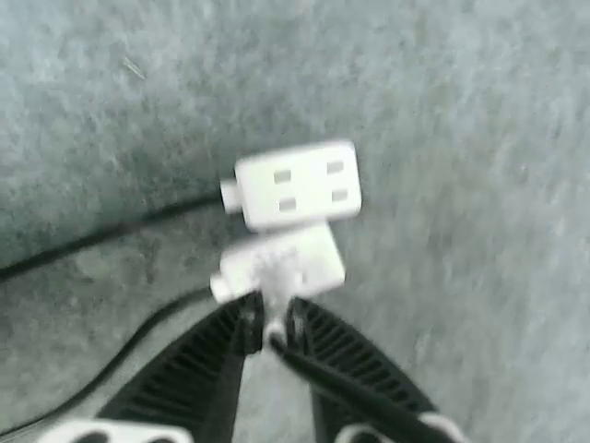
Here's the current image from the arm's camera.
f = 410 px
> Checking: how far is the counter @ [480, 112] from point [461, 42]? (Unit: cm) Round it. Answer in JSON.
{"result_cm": 3}
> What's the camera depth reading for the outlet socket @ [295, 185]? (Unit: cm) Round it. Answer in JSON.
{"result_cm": 17}
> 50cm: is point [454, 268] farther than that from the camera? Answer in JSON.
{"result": false}
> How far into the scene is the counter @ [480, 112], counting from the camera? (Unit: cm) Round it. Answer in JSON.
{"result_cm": 19}
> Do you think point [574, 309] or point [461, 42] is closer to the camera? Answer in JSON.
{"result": "point [461, 42]"}
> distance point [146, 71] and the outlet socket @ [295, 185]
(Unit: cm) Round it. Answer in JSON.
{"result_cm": 8}
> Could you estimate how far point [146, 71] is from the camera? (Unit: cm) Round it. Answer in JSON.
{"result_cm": 17}
